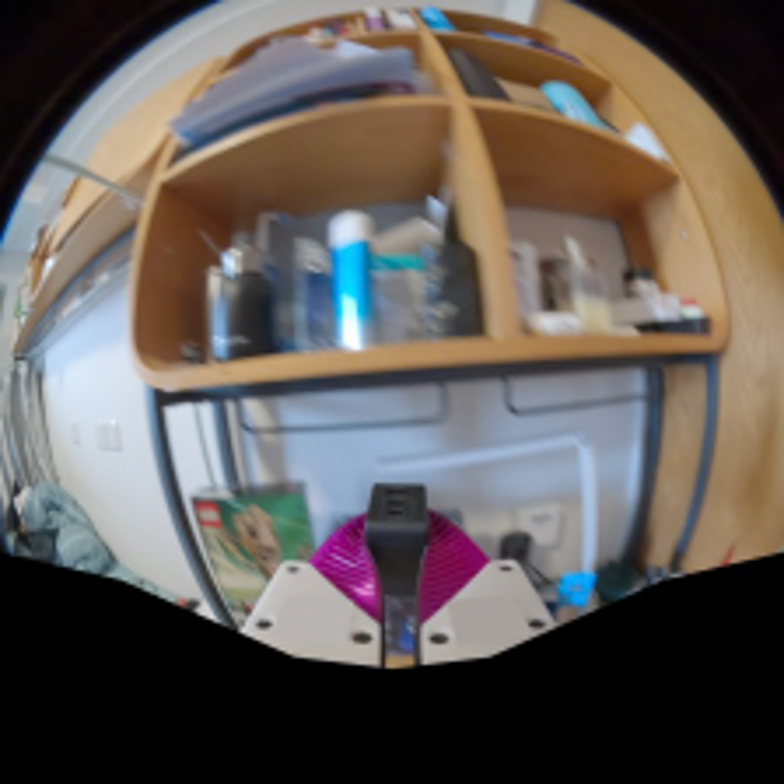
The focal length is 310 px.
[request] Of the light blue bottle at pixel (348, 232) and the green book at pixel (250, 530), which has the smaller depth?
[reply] Going with the light blue bottle.
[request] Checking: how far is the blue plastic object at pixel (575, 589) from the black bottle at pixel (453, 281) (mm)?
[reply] ~496 mm
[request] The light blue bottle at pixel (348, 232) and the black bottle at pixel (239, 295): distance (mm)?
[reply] Just about 133 mm.
